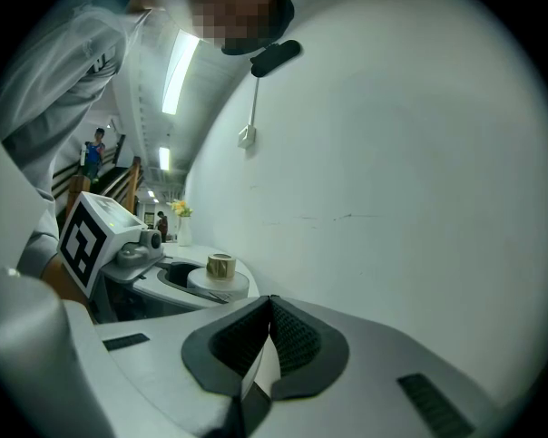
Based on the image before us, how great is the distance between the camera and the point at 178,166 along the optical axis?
10.400ft

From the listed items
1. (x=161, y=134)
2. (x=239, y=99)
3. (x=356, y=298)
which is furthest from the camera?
(x=161, y=134)

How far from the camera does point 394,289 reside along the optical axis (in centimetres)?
18.5

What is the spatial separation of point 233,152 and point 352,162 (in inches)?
27.72

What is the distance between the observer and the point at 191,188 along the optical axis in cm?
216.9

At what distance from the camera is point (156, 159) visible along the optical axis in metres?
2.774

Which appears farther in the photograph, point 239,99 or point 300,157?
point 239,99

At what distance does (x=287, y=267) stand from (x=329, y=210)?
201 mm

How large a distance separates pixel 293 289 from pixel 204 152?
6.085 ft

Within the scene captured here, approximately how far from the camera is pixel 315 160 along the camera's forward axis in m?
0.341

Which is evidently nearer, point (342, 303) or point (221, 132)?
point (342, 303)

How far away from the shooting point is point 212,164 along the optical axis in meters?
1.135

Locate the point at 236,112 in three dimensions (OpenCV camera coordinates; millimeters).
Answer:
(-264, -756, 824)

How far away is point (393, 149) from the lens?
202 mm

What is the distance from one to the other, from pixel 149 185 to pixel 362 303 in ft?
18.448

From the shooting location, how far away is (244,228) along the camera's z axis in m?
0.592

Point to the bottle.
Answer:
(220, 272)

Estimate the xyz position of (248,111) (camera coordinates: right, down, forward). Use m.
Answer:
(-0.148, -0.623, 0.680)
